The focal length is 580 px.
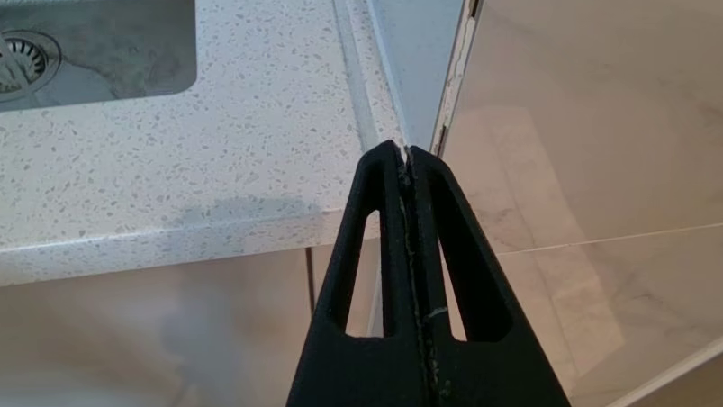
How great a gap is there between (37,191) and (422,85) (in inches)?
8.86

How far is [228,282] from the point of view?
1.250 feet

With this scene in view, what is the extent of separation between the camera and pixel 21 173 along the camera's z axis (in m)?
0.332

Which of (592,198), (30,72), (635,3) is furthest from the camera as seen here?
(30,72)

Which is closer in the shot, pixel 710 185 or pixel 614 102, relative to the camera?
pixel 614 102

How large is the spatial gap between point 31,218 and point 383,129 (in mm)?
199

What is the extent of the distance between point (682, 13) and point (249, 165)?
0.228 m

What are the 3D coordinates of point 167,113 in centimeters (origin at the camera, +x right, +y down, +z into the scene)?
(-12.1, -5.6, 35.9)

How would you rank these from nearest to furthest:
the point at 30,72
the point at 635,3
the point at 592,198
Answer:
the point at 635,3 < the point at 592,198 < the point at 30,72

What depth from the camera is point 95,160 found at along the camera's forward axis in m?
0.338

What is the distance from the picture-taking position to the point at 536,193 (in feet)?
0.990

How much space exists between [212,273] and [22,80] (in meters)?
0.425

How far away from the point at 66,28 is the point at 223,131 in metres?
0.448

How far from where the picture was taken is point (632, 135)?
26.7cm

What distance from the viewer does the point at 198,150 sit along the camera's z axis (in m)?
0.345

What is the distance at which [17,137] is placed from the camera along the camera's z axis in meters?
0.345

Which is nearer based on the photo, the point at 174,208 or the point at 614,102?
the point at 614,102

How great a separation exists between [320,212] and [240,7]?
0.600ft

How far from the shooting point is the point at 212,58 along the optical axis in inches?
15.21

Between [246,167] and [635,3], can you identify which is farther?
[246,167]

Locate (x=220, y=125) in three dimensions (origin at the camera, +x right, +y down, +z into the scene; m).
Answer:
(-0.087, -0.048, 0.356)

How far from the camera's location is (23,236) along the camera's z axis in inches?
12.23

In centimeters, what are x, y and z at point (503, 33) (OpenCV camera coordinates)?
(4.9, -5.9, 20.2)
